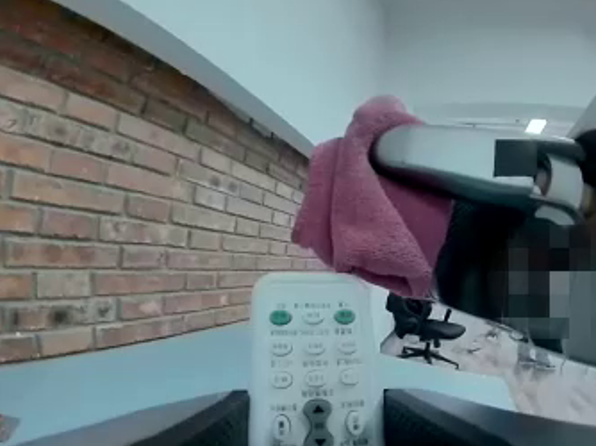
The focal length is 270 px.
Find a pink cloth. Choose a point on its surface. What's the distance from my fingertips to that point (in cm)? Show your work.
Where the fingertips would meet: pixel (330, 383), depth ≈ 11.0 cm
Pink cloth: pixel (373, 227), depth ≈ 11.2 cm
Forward = object depth - fingertip depth = 11.2 - 11.0 = 0.2 cm
Right of the fingertips ≈ 1.8 cm
Down from the fingertips ≈ -6.7 cm
Total distance = sqrt(forward^2 + right^2 + down^2) = sqrt(0.2^2 + 1.8^2 + (-6.7)^2) = 6.9 cm
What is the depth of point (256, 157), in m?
0.866
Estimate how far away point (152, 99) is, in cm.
51.9
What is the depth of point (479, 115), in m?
1.486
